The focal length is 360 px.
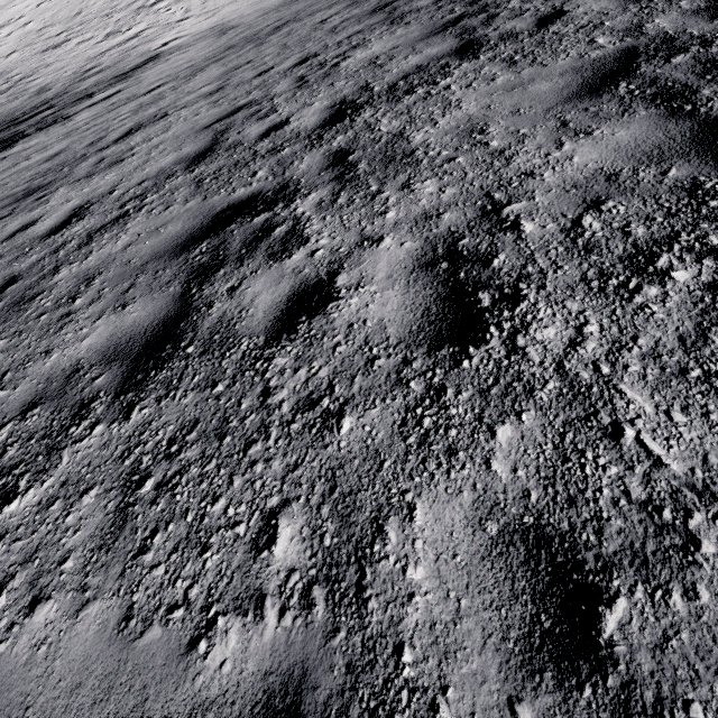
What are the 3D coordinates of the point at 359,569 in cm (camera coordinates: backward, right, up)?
(-138, 0, -81)

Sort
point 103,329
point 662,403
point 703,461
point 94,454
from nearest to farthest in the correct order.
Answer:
point 703,461 < point 662,403 < point 94,454 < point 103,329

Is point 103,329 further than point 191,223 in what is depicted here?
No

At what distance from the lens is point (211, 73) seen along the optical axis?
31.7 feet

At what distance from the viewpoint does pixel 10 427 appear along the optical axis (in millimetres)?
2486

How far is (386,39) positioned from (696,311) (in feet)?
25.3

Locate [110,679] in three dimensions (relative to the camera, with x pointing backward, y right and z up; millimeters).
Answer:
(-1363, -944, -1216)

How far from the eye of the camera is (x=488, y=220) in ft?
8.25

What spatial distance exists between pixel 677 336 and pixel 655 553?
0.99 m

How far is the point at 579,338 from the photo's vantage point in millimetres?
1751

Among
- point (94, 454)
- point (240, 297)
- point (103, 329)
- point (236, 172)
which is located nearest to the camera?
point (94, 454)

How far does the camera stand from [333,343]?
7.08ft

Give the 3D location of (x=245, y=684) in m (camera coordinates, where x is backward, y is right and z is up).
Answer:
(-1.25, -0.40, -1.13)

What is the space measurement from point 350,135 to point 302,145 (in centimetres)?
65

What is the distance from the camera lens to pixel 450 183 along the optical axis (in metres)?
2.95

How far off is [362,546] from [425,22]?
8.86 metres

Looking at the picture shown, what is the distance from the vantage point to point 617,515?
4.17 ft

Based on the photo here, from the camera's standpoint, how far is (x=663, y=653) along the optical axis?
1040 millimetres

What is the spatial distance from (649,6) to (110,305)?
6845mm

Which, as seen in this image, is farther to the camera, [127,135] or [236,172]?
[127,135]

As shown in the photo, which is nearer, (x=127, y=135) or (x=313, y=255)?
(x=313, y=255)

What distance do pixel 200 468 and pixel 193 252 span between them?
2354mm

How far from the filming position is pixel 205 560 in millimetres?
1550
